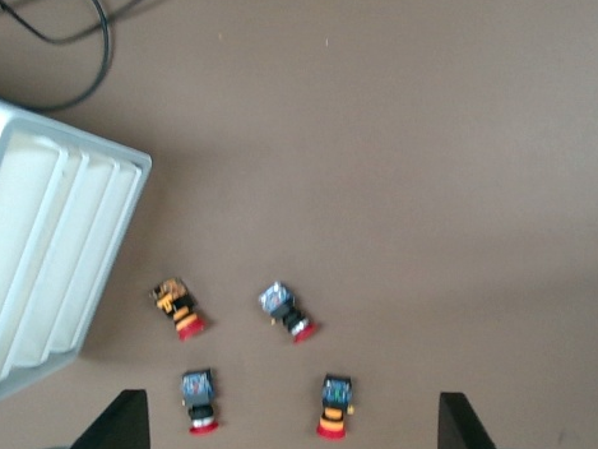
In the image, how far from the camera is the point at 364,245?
64.0cm

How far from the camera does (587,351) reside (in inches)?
24.48

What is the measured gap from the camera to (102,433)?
0.125 meters

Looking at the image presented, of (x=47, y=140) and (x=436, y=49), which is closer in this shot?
(x=47, y=140)

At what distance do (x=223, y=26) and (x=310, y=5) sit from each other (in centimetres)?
11.6

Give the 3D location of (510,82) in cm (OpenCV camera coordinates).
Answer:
(27.4, -18.4, 62.7)

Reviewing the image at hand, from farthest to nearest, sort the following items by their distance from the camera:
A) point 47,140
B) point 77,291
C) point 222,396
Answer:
point 222,396
point 77,291
point 47,140

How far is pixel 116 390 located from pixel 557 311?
0.592 m

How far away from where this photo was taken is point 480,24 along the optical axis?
62.9 cm

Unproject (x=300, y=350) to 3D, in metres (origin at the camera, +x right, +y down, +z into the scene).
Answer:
(0.002, 0.165, 0.646)

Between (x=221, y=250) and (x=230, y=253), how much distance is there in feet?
0.040

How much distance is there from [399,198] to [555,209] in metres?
0.203

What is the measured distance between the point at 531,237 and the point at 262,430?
434mm

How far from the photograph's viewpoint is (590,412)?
0.622 m

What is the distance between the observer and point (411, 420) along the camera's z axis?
0.637 metres

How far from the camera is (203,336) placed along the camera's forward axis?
0.655m

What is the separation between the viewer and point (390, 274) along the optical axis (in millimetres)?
638

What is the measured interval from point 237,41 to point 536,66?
1.273ft

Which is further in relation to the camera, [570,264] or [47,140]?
[570,264]

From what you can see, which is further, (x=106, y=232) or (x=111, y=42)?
(x=111, y=42)

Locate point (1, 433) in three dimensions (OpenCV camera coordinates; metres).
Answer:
(-0.399, 0.281, 0.675)

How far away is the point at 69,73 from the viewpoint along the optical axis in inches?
26.16

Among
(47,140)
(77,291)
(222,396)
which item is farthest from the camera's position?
(222,396)
